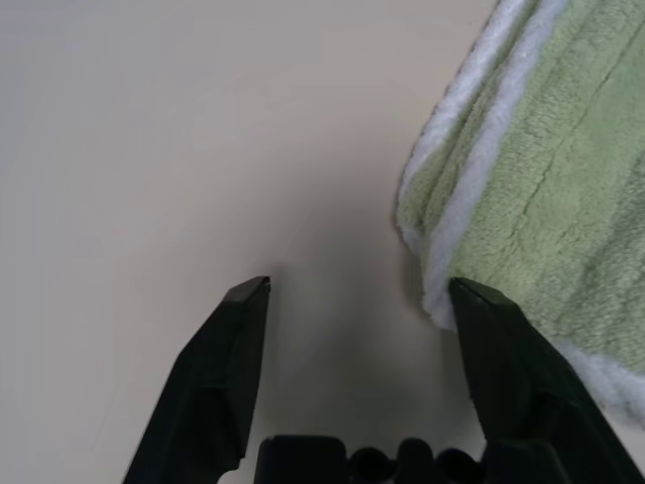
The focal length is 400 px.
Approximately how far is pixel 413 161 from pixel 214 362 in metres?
0.096

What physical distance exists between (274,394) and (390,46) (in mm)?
140

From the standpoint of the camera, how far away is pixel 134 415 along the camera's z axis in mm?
153

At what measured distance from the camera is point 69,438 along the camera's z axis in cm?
15.9

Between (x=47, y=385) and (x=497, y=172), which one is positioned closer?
(x=497, y=172)

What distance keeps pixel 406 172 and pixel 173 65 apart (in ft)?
0.409

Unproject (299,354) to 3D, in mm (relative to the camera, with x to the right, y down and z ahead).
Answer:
(-8, 38, 141)

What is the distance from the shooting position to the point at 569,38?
0.123 metres

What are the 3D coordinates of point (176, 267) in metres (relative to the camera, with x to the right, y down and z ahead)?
(-0.060, 0.009, 0.162)

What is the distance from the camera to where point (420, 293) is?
135 mm

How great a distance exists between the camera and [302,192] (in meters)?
0.153

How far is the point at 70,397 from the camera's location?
16.3 centimetres

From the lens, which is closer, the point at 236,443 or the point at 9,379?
the point at 236,443

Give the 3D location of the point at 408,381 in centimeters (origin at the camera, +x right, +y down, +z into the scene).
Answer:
(2.8, 4.4, 13.0)

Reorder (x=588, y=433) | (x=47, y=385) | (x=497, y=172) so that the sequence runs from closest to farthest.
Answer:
1. (x=588, y=433)
2. (x=497, y=172)
3. (x=47, y=385)

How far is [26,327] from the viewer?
0.579 ft

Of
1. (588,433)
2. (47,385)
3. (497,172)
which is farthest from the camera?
(47,385)

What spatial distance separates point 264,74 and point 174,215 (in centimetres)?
7.1

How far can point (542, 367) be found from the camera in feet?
0.243

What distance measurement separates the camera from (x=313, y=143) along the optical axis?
0.156 meters

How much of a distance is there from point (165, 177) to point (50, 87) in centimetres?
9.6

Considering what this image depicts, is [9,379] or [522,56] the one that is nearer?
[522,56]

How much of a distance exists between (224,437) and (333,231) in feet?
0.277
